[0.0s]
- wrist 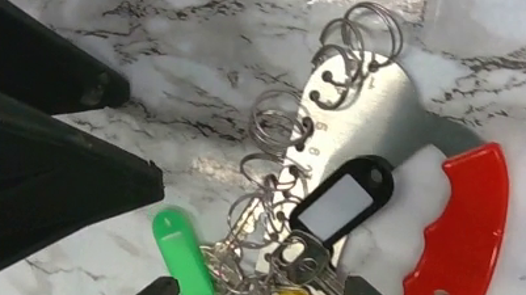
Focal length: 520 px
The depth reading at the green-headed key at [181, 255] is 23.4cm.
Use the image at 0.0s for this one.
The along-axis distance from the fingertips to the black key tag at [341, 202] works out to 5.0cm.
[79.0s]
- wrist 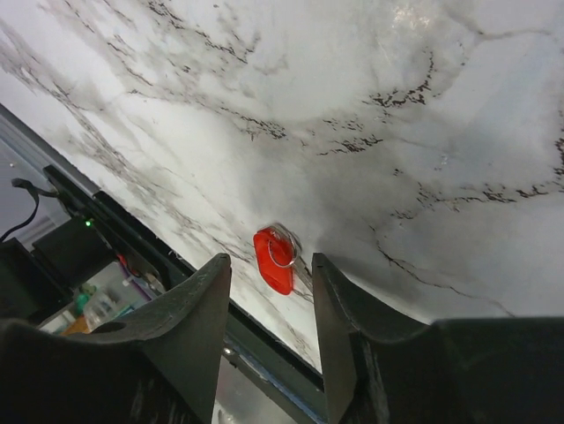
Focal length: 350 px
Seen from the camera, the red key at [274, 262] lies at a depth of 17.0cm.
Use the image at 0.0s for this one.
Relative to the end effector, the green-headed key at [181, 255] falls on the left.
